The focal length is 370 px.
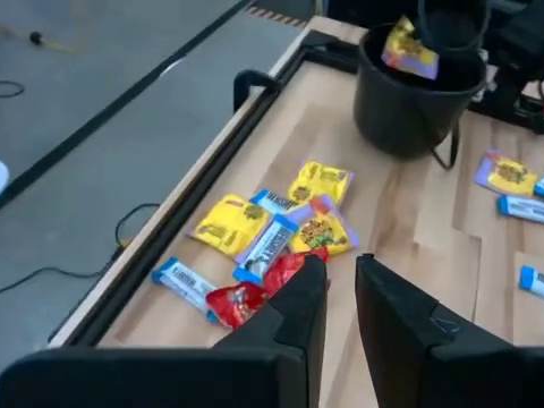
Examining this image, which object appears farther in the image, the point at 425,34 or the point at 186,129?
the point at 186,129

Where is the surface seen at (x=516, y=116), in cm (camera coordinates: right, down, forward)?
(42.7, -15.4, 60.1)

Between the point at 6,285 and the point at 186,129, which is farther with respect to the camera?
the point at 186,129

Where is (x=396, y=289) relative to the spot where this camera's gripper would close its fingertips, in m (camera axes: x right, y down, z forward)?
(0.007, -0.001, -0.029)

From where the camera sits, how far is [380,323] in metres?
0.08

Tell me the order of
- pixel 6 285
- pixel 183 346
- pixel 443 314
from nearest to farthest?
pixel 443 314
pixel 183 346
pixel 6 285

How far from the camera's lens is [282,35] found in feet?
7.79

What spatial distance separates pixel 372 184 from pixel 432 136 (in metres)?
0.11

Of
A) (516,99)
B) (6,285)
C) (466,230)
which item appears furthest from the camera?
(6,285)

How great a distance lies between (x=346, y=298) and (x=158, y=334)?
20.1cm

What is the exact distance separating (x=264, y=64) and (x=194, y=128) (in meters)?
0.68

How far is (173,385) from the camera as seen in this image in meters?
0.04

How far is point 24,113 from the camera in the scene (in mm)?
1837

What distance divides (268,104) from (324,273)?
1.773ft

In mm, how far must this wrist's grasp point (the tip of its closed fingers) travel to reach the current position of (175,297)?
332

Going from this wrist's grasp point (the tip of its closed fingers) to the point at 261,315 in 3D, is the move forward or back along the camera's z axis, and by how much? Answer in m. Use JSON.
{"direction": "back", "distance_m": 0.039}

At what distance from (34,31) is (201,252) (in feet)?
8.19

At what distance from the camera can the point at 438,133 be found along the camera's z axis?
19.41 inches

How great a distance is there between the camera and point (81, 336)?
36.9 centimetres

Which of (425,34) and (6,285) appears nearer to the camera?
(425,34)

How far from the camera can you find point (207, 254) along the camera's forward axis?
43.8 cm

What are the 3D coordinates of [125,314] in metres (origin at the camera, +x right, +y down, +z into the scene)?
(-0.151, 0.115, 0.394)

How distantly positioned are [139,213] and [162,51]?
118.1 centimetres

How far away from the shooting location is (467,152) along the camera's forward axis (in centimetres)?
55.9

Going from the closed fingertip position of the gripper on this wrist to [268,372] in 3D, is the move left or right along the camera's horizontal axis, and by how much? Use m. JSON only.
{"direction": "left", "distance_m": 0.021}

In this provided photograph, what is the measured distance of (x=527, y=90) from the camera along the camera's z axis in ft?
2.12

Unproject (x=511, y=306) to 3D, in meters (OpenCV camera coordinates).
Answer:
(0.282, 0.121, 0.403)
